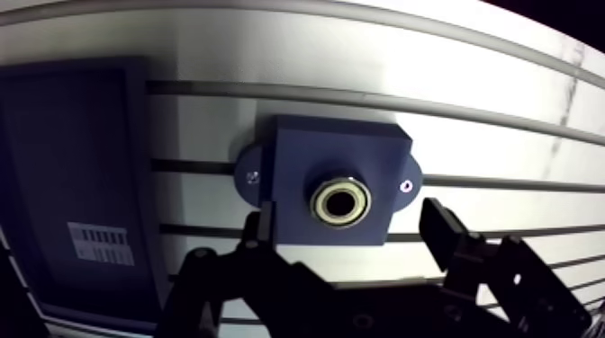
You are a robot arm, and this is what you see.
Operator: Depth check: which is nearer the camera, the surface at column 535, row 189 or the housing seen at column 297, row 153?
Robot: The housing seen at column 297, row 153.
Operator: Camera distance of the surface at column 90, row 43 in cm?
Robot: ~16.6 cm.
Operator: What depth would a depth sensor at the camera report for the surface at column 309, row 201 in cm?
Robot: ~18.9 cm.
